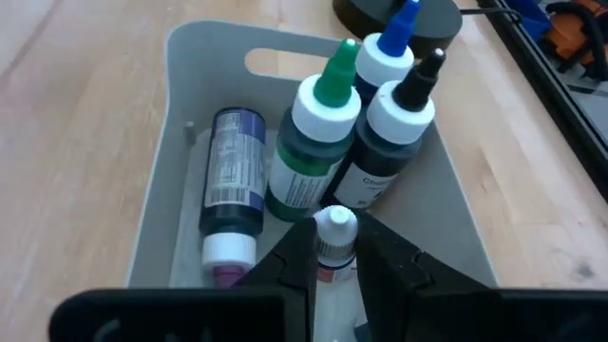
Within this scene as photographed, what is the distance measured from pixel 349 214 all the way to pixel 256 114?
0.12 meters

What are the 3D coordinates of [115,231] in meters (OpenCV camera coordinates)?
(-0.107, 0.033, 0.171)

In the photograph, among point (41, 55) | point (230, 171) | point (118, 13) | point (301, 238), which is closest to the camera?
point (301, 238)

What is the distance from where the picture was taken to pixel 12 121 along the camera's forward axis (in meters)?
0.19

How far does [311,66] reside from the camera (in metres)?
0.29

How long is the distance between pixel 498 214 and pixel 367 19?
223mm

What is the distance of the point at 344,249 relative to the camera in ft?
0.31

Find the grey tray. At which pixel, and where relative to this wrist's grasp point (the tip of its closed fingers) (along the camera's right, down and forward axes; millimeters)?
(180,142), offset (-84, -36, 71)

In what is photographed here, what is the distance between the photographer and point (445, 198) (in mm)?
148

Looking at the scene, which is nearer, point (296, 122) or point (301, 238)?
point (301, 238)

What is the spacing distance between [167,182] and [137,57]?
0.492 ft

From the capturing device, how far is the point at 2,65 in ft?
0.70

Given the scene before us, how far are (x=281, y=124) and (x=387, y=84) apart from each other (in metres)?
0.05

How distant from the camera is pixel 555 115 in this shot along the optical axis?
0.33m

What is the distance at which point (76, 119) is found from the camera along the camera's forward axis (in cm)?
20.4

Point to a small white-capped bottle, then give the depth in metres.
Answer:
(334, 233), 0.094 metres

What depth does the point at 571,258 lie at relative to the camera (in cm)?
23.1

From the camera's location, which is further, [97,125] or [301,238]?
[97,125]

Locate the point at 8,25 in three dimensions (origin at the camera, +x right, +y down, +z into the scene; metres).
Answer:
(-0.229, -0.113, 0.235)
